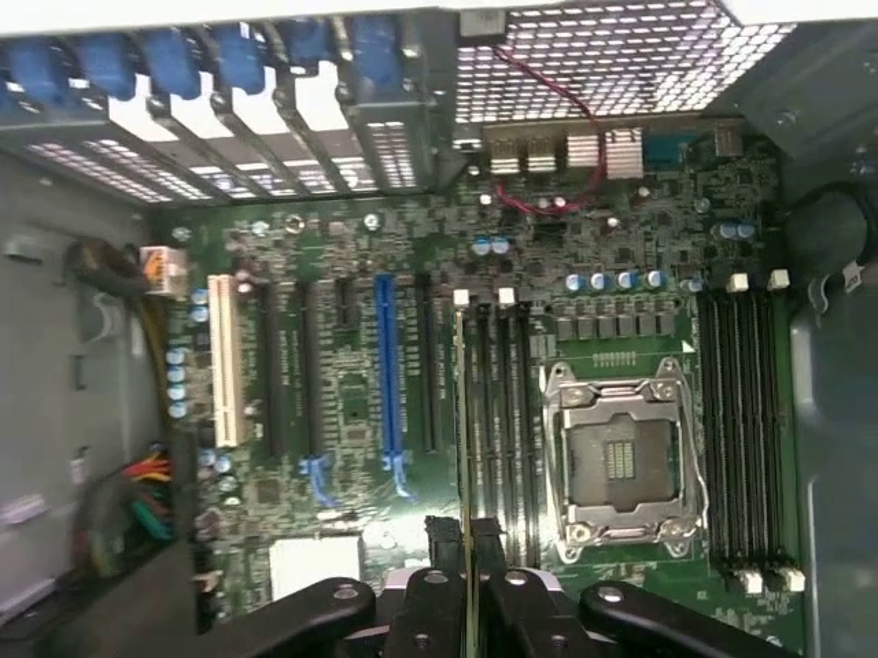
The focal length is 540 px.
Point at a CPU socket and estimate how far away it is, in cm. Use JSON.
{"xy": [623, 472], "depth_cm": 27.5}
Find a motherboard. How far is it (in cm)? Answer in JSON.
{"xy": [386, 357], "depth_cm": 27.0}
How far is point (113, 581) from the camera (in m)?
0.206
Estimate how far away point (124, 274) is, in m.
0.231
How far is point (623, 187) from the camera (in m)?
0.273
